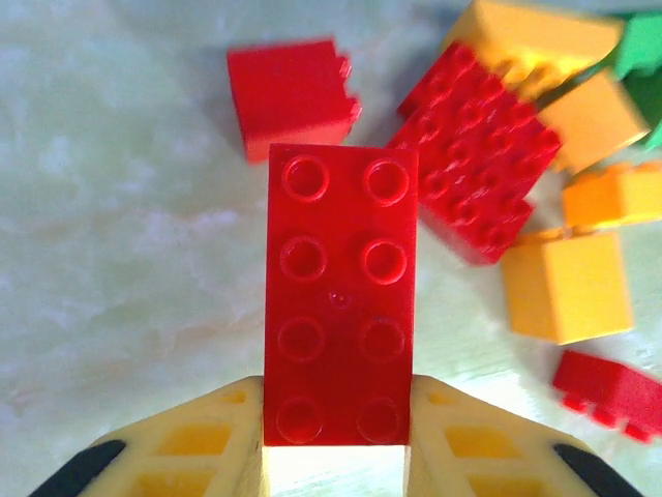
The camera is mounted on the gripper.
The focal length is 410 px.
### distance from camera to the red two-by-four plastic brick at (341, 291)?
8.3 centimetres

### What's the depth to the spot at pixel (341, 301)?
8.3 centimetres

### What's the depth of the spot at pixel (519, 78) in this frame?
16.7 centimetres

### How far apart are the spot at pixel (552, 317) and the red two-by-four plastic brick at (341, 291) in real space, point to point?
10.8 centimetres

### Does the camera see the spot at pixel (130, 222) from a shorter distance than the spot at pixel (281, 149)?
no

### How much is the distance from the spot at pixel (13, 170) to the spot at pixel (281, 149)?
12.9 centimetres

